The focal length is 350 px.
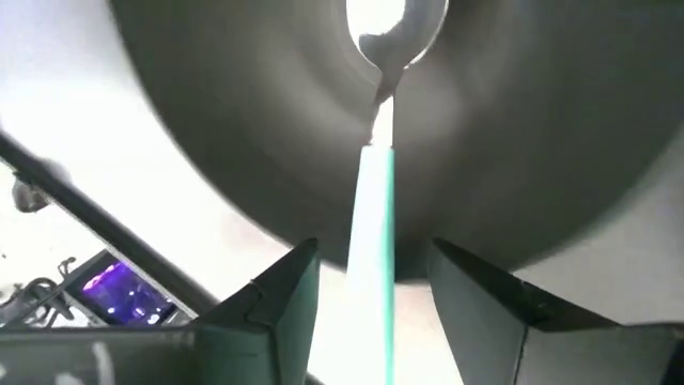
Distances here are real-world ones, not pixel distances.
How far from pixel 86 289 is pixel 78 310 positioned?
0.226m

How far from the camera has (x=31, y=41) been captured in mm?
281

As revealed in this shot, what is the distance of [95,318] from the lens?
1830 millimetres

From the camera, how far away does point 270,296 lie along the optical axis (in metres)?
0.067

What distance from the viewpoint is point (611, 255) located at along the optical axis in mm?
156

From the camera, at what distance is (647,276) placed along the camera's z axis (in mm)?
152

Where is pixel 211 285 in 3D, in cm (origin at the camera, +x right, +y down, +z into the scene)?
(-16.3, 10.9, 42.1)

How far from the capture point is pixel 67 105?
0.318 metres

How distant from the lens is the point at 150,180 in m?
0.332

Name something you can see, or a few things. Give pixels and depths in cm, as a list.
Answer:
- teal-handled spoon (376, 215): 11.2 cm

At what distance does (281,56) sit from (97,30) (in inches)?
7.49

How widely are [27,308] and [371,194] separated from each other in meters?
3.214

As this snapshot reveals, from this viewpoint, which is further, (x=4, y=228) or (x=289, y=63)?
(x=4, y=228)

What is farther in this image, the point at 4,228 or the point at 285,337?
the point at 4,228

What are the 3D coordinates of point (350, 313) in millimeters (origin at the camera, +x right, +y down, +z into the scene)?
(2, 35, 103)

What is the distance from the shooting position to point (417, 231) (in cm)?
12.5

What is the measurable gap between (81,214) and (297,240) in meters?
0.458

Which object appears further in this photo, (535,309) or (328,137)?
(328,137)
